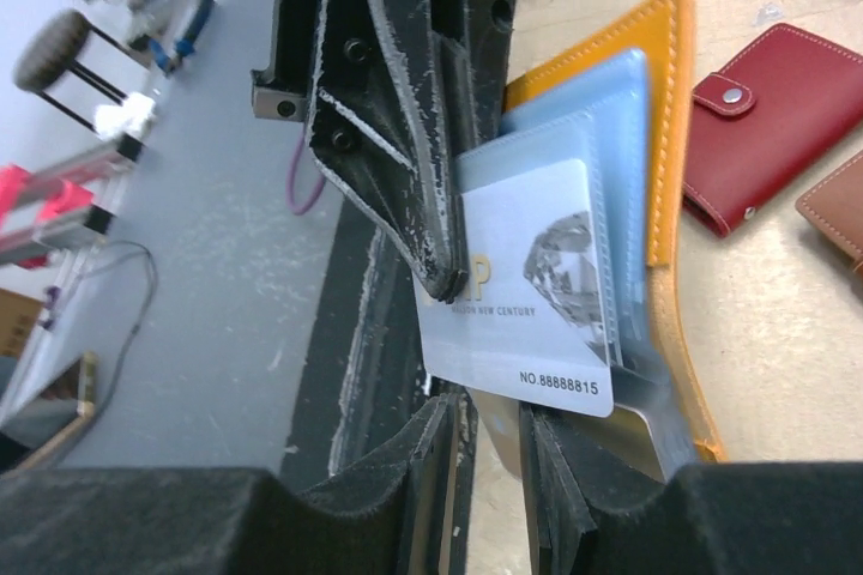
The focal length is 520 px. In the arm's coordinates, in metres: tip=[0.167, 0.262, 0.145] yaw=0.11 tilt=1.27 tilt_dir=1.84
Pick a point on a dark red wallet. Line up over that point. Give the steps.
Dark red wallet: at (798, 89)
Spot straight below the gripper: (616, 482)
Gap right in the image ≈ 0.125 m
Gap up in the image ≈ 0.176 m
Image right, in the arm's axes = (cos(yaw), sin(yaw)) = (cos(0.11), sin(0.11)) = (0.994, 0.110)
Image up, in the arm's axes = (-sin(yaw), cos(yaw)) = (-0.110, 0.994)
Move = gap right × image right + gap up × image up = 0.125 × (0.994, 0.110) + 0.176 × (-0.110, 0.994) = (0.105, 0.189) m
New position = tip + move = (0.167, 0.262) + (0.105, 0.189) = (0.272, 0.451) m
Distance to move = √(0.105² + 0.189²) = 0.216 m
Lined up to begin with (within 0.02 m)? 0.216 ≥ 0.02, so no
